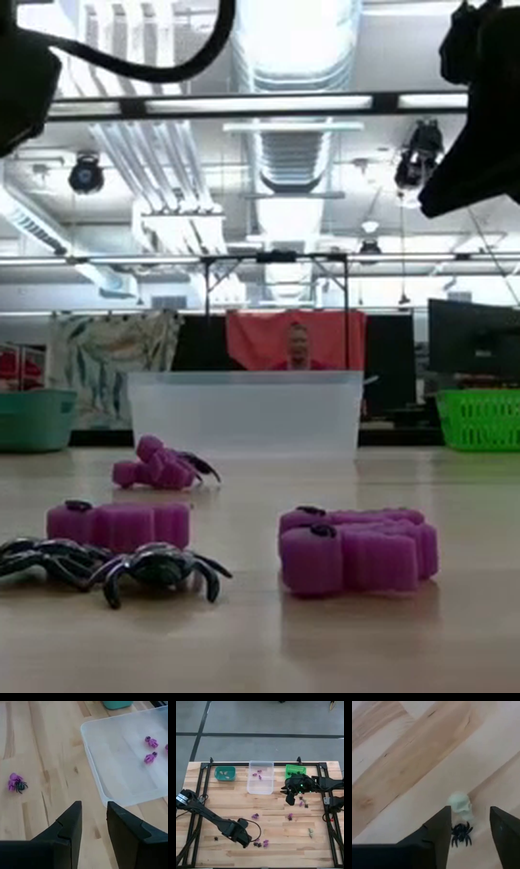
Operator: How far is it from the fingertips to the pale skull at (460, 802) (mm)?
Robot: 43
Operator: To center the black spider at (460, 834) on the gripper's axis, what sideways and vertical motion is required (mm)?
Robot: left 6, then down 52
